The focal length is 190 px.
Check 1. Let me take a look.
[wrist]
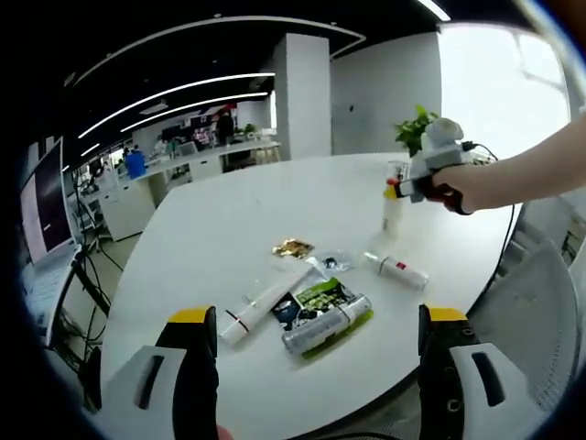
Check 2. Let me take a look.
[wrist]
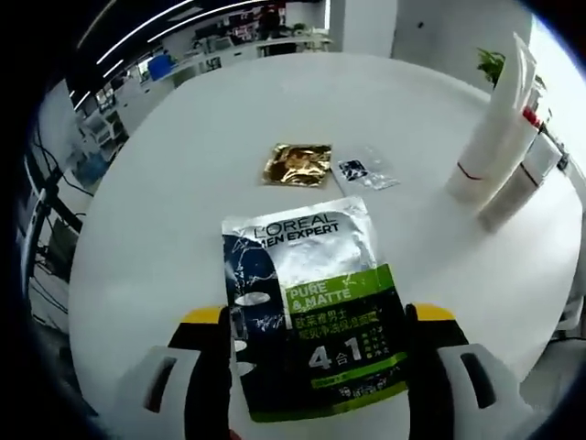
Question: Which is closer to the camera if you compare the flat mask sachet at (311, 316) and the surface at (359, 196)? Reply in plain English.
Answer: The flat mask sachet at (311, 316), I think.

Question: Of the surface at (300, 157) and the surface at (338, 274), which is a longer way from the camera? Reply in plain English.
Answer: Farther: the surface at (300, 157)

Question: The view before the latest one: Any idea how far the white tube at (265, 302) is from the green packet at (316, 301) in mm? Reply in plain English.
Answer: Looks like 75 millimetres.

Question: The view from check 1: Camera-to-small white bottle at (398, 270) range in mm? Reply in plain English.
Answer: Somewhere near 289 millimetres.

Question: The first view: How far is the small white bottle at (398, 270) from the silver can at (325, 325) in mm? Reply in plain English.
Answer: I'd say 156 millimetres.

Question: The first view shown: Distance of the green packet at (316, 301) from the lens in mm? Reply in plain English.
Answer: 274 millimetres or so.

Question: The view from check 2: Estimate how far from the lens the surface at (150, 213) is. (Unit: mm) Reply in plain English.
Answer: 167 millimetres from the camera.

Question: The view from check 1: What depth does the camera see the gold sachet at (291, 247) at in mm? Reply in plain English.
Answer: The camera is 399 millimetres from the gold sachet at (291, 247).

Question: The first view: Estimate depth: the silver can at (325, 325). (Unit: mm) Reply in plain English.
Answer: That's 209 millimetres.

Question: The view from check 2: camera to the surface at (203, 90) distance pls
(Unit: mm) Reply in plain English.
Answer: I'd say 398 millimetres.

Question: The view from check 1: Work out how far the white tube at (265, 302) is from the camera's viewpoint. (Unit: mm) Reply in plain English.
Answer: Around 253 millimetres.

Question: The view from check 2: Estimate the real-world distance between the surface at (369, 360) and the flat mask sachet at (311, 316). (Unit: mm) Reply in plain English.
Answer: Looks like 50 millimetres.

